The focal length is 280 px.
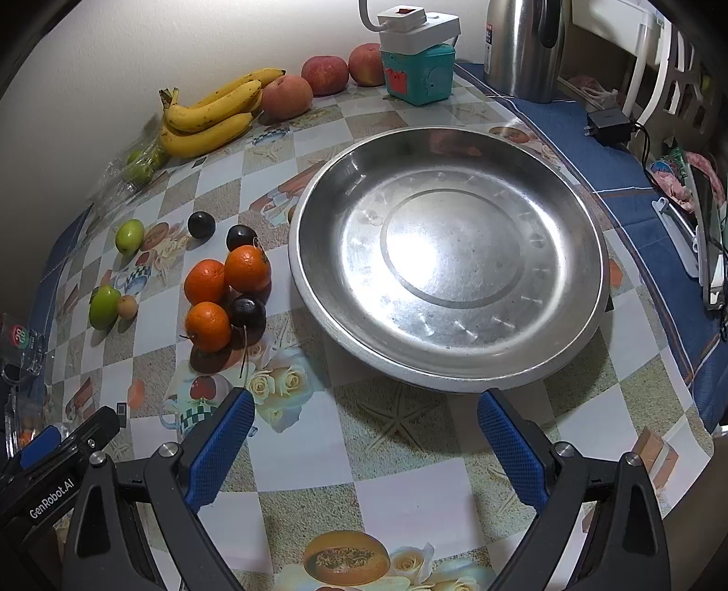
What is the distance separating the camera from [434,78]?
0.906ft

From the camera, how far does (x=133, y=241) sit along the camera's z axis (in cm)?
25.4

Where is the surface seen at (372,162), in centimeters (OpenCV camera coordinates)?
(0.8, -12.0, 23.6)

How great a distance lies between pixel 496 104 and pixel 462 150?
17.7 centimetres

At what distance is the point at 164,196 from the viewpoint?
0.31 meters

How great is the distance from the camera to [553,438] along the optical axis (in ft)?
0.44

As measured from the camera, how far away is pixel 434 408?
6.18 inches

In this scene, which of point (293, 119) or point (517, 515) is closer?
point (517, 515)

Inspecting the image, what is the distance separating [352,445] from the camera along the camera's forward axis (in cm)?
15.3

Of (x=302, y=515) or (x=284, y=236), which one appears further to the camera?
(x=284, y=236)

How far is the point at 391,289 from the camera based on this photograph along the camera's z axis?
0.20m

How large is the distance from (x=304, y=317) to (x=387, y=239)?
8.6cm

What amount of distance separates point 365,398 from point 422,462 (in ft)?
0.18

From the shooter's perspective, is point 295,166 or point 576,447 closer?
point 576,447

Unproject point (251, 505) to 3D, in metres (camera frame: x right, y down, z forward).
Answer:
(-0.075, 0.138, 0.138)

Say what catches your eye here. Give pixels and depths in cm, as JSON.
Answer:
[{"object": "metal pan", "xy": [447, 266], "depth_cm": 19.8}]

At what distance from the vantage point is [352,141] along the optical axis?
28.1 centimetres

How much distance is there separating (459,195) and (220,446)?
244 millimetres
